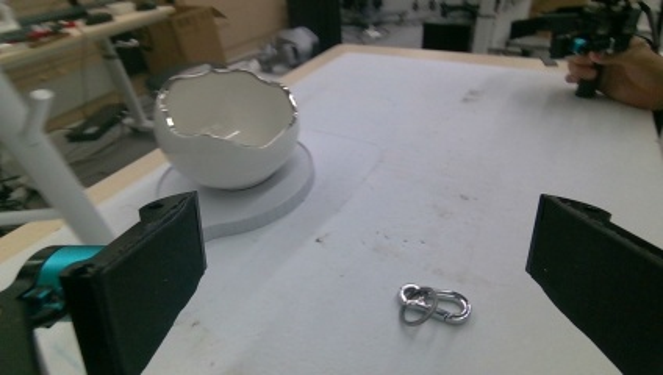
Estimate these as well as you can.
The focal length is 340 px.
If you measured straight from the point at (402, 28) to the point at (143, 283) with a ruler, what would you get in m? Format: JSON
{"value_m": 3.532}

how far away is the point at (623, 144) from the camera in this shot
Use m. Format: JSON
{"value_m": 0.381}

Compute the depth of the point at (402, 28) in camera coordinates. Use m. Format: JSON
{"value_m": 3.178}

